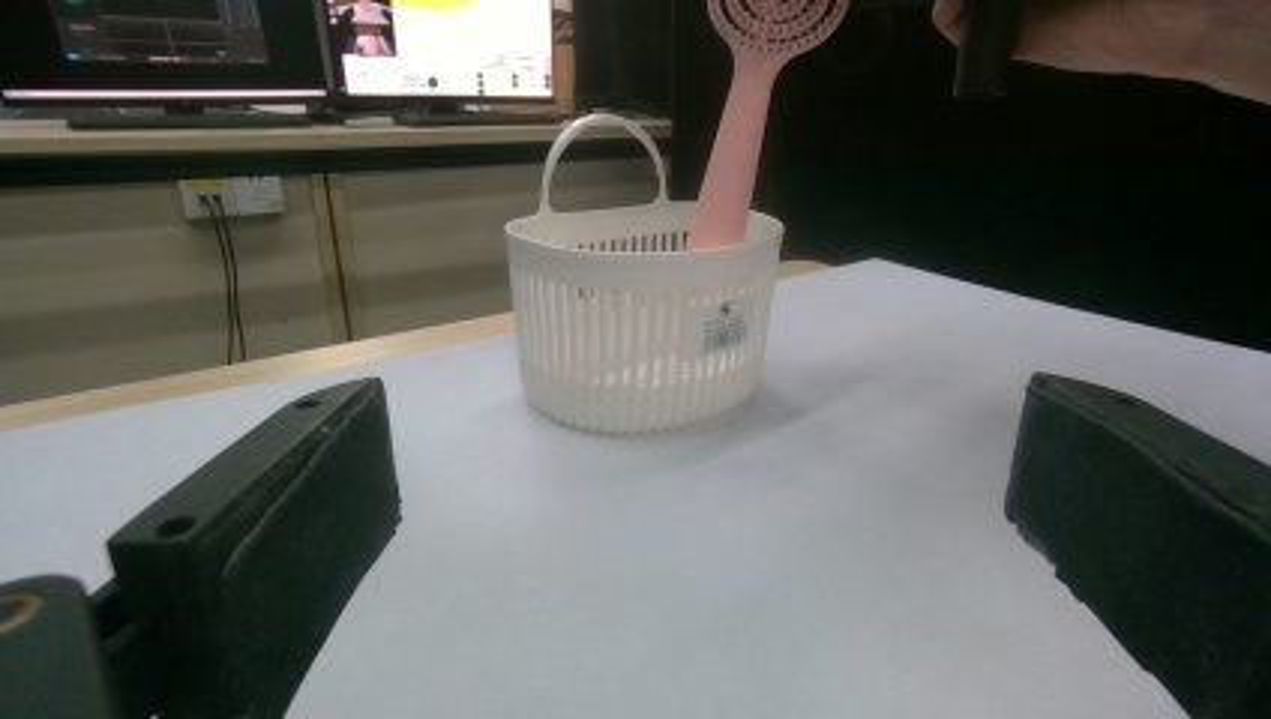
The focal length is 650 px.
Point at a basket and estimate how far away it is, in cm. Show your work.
Position in the image: (642, 313)
Opposite edges: (512, 259), (769, 299)
Size in pixels = √((769 - 512)² + (299 - 259)²) = 260 px
True size ≈ 13.8 cm
Distance from the camera = focal length × true size / size in pixels = 650 × 13.8 / 260 = 34.5 cm
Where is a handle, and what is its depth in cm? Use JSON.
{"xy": [595, 121], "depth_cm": 36.8}
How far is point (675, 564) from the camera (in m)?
0.255
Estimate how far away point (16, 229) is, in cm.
108.8
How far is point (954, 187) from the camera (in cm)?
109.6
